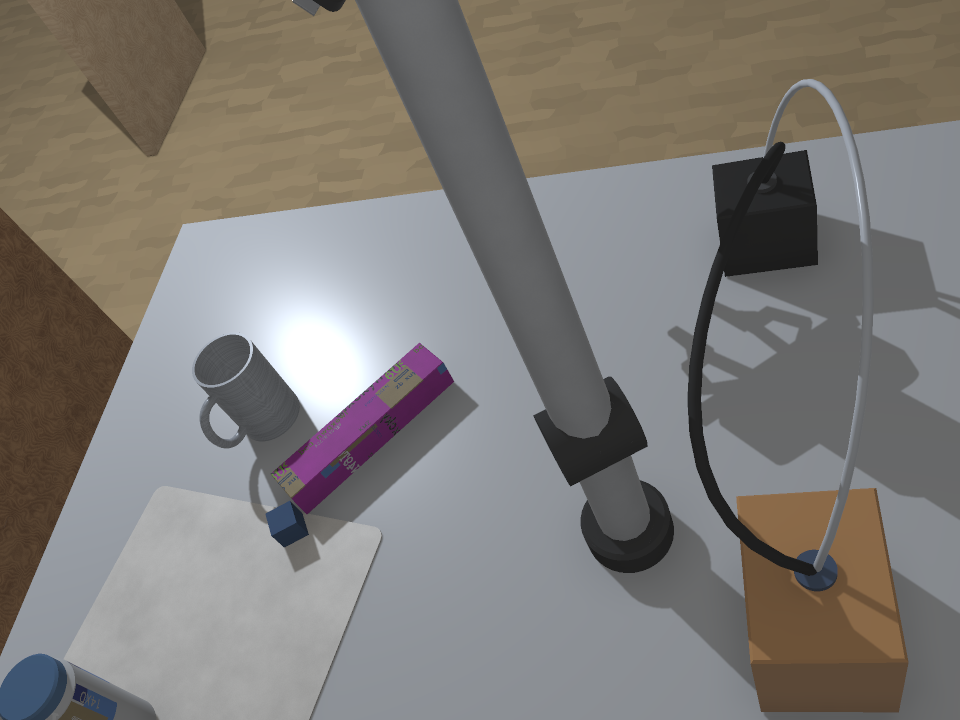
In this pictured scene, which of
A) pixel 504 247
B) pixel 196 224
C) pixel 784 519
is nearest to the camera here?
pixel 504 247

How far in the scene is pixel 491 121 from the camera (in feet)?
1.59

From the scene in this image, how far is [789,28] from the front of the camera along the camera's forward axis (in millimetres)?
2127

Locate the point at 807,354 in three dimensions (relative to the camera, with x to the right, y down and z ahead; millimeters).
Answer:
(314, -5, 881)

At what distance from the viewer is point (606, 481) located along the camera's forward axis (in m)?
0.71

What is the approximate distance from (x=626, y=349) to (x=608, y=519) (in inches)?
9.45

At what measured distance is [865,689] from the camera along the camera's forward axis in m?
0.64

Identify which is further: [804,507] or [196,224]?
[196,224]

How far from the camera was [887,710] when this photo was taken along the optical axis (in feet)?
2.23

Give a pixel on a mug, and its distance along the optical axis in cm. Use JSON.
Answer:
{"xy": [245, 393], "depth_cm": 95.6}

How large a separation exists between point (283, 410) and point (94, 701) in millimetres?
345

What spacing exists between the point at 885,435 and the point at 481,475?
0.37 metres

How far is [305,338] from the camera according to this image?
1.10m

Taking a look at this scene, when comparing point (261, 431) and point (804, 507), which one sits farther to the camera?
point (261, 431)

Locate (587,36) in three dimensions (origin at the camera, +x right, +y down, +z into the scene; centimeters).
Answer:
(27.4, -82.4, 234.0)

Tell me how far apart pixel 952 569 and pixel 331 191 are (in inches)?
71.70

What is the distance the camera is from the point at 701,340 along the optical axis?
596 millimetres

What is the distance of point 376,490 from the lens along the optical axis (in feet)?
3.08
